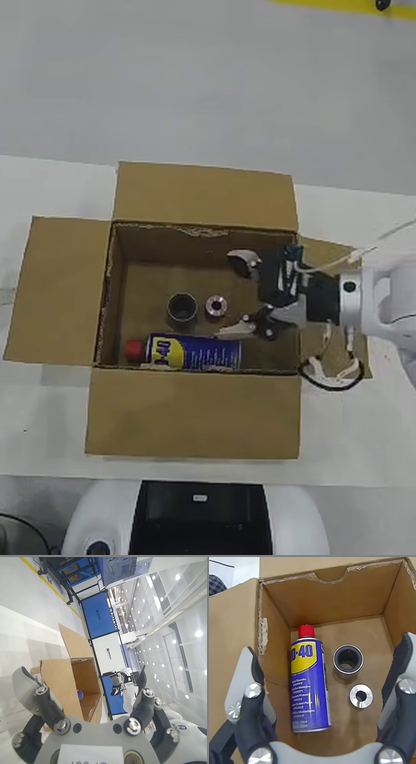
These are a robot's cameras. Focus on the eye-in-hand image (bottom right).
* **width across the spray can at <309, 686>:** 6.2 cm
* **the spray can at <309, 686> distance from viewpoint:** 28.2 cm
